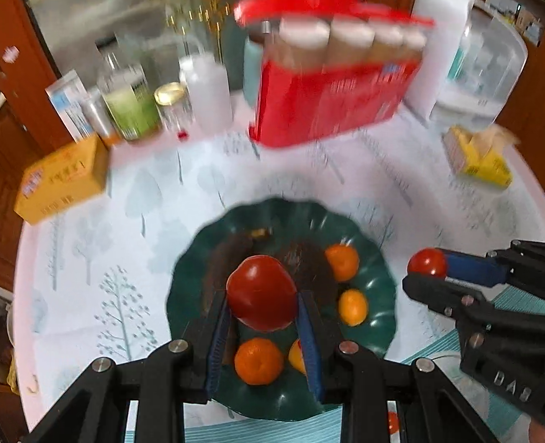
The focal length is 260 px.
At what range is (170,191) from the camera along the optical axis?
335 mm

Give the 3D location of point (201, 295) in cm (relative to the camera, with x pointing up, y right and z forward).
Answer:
(-7.2, -6.9, 23.8)

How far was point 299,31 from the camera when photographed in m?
0.211

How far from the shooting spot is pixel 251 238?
11.07 inches

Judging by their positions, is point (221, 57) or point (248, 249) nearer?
point (248, 249)

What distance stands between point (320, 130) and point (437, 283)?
0.299m

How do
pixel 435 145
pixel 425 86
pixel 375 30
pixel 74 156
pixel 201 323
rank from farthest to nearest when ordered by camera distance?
pixel 435 145, pixel 425 86, pixel 74 156, pixel 375 30, pixel 201 323

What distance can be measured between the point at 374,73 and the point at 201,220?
0.299 meters

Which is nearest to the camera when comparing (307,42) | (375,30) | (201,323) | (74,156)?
(201,323)

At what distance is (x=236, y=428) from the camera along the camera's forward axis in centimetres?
19.8

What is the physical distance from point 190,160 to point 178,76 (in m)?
0.152

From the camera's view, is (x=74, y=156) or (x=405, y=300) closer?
(x=405, y=300)

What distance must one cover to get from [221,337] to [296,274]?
0.142 metres

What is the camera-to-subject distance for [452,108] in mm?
362

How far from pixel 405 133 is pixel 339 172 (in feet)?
0.603

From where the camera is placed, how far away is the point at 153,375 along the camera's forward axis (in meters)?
0.057

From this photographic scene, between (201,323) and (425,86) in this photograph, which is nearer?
(201,323)

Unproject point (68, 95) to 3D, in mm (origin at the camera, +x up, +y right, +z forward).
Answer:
(223, -342, 297)

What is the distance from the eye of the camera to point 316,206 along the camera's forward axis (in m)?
0.297

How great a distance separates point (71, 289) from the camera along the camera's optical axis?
0.849 feet

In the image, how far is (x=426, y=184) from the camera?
35.5 centimetres

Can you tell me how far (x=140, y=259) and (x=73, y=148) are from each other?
0.795 feet

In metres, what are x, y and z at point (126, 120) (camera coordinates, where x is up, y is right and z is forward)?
(0.158, -0.220, 0.327)
